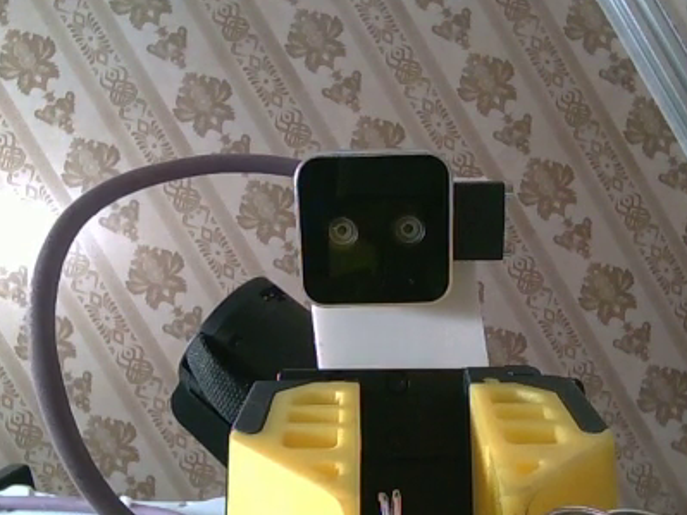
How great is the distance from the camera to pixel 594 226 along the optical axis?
746 millimetres

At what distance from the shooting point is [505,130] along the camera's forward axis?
2.475ft

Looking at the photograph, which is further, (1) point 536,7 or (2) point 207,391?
(1) point 536,7

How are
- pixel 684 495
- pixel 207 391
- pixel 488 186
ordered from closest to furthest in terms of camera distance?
pixel 488 186, pixel 207 391, pixel 684 495

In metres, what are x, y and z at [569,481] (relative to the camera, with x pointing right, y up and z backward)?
(0.040, -0.039, -0.114)

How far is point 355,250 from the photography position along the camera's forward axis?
18.8cm

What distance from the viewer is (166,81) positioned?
761 millimetres

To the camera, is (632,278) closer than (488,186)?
No

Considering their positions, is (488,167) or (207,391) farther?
(488,167)

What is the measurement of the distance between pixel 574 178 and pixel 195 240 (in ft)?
1.406

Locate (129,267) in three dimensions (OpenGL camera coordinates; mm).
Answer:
(-234, -12, -755)

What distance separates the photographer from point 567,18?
0.757 metres

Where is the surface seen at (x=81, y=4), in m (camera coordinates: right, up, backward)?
(-0.284, 0.274, -0.762)

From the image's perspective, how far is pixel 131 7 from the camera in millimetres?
763

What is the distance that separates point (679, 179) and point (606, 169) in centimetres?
8.4

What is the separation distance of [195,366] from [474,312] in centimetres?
12.4

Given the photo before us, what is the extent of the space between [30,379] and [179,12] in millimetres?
435

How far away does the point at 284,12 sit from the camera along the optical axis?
0.763 metres

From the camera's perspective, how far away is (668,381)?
73.6 centimetres

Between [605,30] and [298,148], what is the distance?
37.1 centimetres

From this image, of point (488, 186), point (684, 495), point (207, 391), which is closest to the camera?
point (488, 186)

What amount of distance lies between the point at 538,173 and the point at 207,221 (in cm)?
37.2

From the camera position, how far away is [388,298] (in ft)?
0.623
